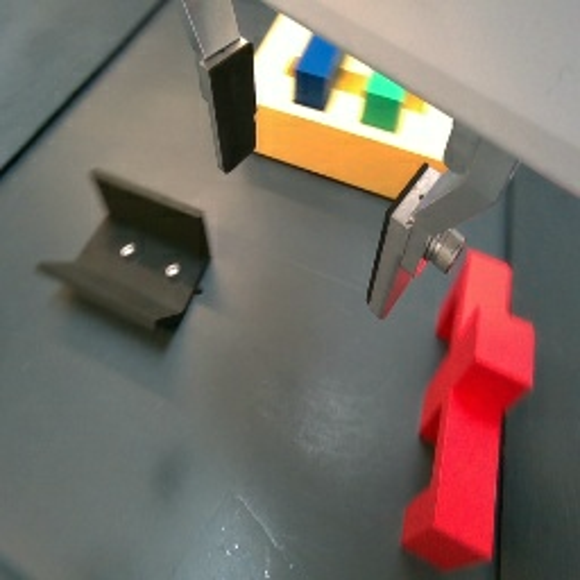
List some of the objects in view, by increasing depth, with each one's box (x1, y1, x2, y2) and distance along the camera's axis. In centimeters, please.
- red block: [403, 251, 535, 571]; 19.3 cm
- green block: [362, 72, 406, 131]; 33.1 cm
- black metal bracket: [41, 170, 211, 329]; 34.5 cm
- blue block: [295, 36, 342, 111]; 34.8 cm
- yellow box: [256, 16, 451, 197]; 36.6 cm

